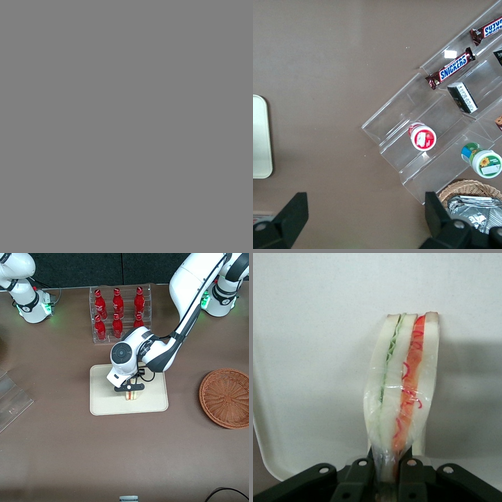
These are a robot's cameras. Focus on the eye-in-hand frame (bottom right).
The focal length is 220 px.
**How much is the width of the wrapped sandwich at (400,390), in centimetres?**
4.4

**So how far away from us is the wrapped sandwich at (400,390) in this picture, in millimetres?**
139

